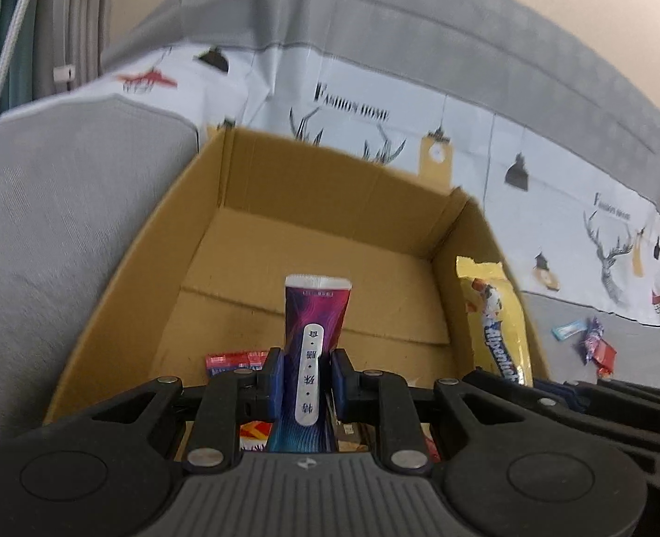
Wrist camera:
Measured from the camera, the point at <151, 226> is 199 millimeters away.
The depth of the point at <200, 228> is 320 millimeters.
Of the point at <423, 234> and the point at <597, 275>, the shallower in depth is the point at <423, 234>.
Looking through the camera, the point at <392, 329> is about 333 millimeters away.
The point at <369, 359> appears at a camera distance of 302 millimeters.
